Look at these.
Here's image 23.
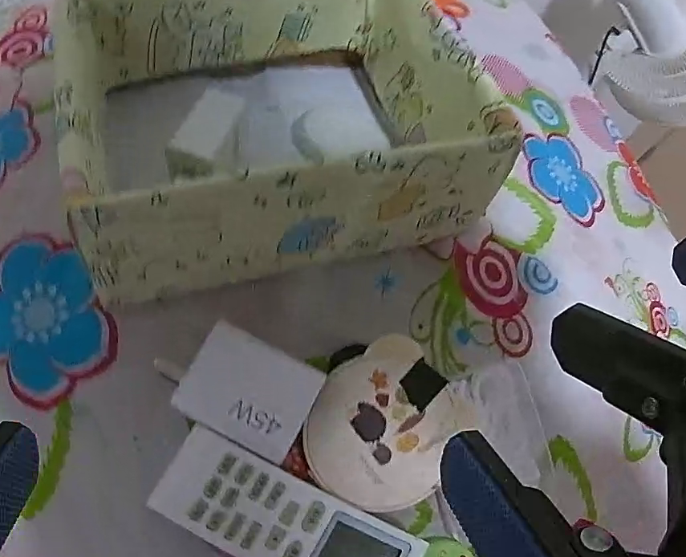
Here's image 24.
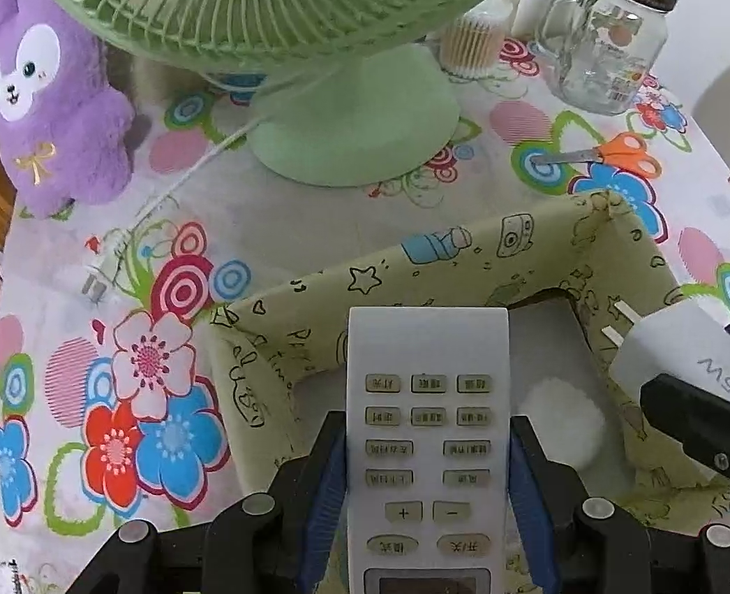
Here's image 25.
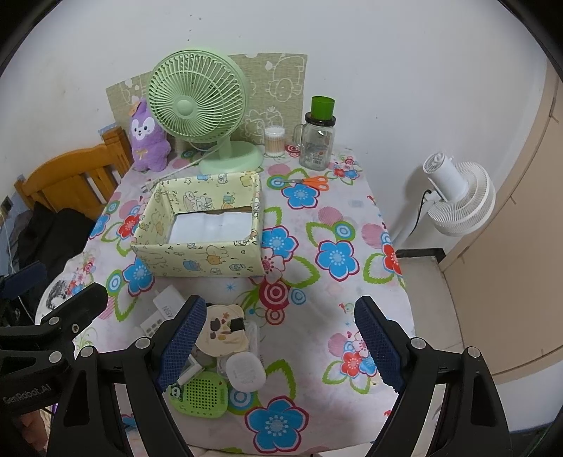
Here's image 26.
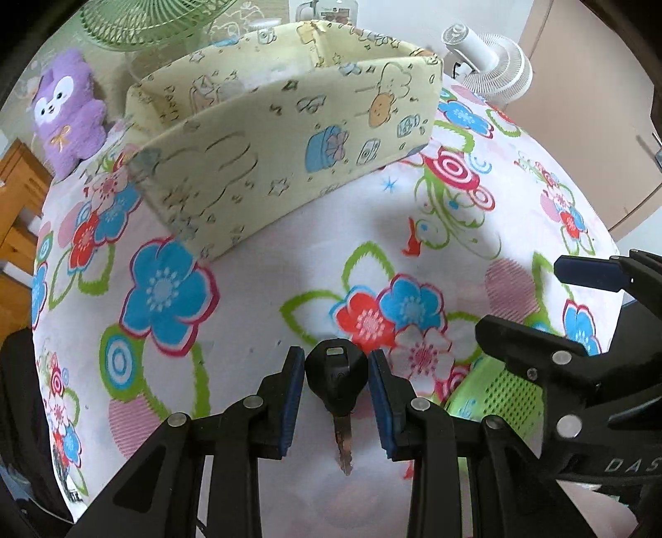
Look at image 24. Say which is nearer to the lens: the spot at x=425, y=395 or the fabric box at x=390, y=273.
The spot at x=425, y=395
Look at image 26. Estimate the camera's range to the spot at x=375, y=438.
12.5cm
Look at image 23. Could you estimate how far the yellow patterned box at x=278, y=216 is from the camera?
19.0cm
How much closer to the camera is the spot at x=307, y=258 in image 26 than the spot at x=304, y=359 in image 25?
11.7cm
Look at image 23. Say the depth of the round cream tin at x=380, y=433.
21.7cm
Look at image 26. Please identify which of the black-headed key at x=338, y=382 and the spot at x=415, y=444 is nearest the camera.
The spot at x=415, y=444
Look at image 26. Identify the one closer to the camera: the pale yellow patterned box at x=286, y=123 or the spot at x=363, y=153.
The pale yellow patterned box at x=286, y=123
